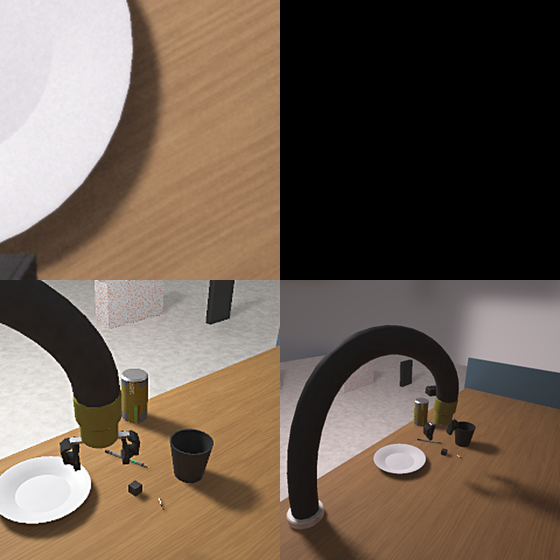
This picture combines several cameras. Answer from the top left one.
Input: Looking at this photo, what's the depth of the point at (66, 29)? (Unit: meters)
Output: About 0.250 m
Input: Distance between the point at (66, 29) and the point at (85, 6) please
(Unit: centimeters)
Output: About 1.5 cm
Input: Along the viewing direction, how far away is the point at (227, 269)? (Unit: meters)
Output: About 0.260 m
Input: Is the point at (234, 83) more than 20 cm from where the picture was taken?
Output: Yes
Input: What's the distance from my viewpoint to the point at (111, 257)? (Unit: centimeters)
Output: About 26.2 cm
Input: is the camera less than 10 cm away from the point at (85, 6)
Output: No
